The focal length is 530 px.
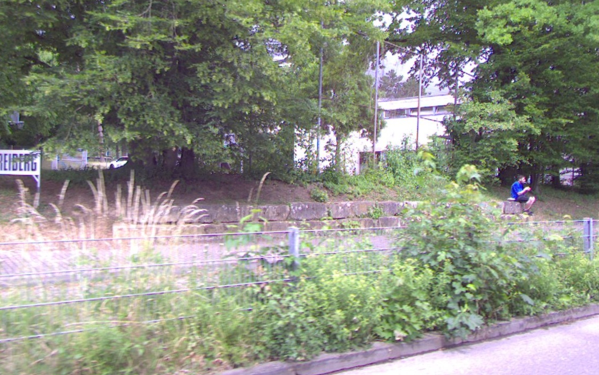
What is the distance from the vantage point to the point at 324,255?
4962 mm

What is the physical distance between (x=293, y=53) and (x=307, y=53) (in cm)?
28

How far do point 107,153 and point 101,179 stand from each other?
2175 millimetres

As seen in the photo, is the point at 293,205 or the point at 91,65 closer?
the point at 91,65

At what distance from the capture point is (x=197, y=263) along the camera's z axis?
26.6ft

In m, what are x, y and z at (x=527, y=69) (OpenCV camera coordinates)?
(8.28, -4.22, 20.90)

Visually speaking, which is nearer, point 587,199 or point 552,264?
point 552,264

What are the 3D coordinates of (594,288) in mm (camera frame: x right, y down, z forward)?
(3626, 1205, 7241)

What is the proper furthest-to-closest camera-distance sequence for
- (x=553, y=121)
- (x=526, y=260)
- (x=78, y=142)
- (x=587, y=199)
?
1. (x=587, y=199)
2. (x=553, y=121)
3. (x=78, y=142)
4. (x=526, y=260)

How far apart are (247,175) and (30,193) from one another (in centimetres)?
559

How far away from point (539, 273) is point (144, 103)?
7.47 m

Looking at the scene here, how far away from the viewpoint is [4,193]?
1062cm

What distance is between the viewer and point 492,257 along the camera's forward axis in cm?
530

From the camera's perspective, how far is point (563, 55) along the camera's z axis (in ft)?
59.1

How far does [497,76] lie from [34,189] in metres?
18.7

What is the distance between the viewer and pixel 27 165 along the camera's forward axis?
1049 centimetres

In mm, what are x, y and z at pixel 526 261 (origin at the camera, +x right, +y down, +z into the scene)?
(2295, 728, 5858)

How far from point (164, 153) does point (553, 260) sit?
302 inches

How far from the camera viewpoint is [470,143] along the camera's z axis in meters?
19.4

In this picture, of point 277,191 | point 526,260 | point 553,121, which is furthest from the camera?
point 553,121

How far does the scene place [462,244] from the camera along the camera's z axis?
5570 mm

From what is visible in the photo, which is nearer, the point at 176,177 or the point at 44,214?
the point at 44,214

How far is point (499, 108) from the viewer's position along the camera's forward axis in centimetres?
1792
